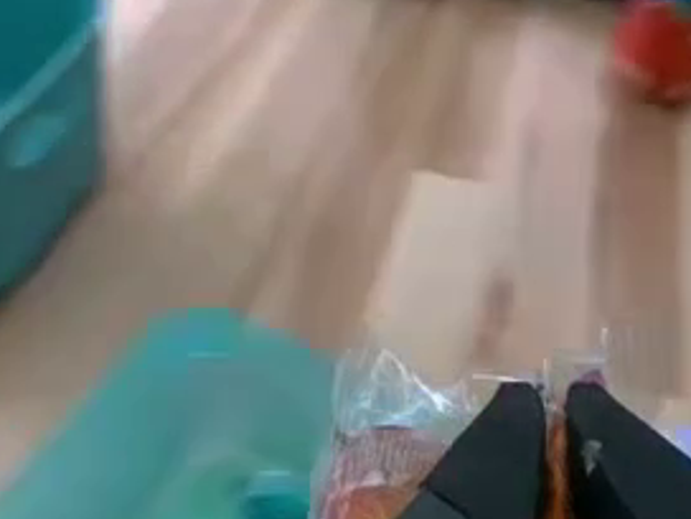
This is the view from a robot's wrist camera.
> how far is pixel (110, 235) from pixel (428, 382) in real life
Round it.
15 centimetres
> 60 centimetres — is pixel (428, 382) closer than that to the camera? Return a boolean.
True
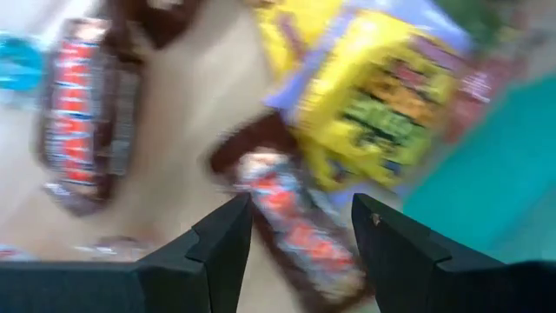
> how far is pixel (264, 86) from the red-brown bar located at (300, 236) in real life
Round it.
7 centimetres
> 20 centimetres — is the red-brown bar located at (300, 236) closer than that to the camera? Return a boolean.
True
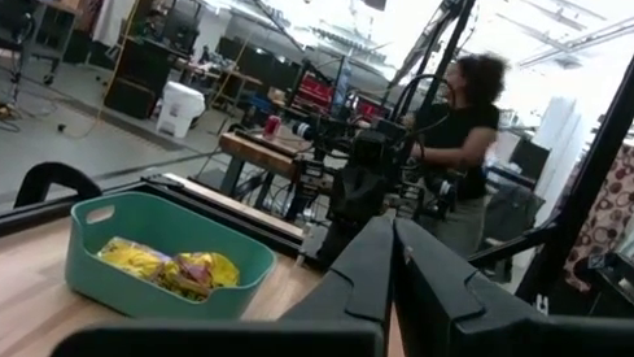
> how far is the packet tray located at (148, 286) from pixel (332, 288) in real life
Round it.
40 centimetres
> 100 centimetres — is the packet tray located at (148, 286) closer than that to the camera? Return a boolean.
True
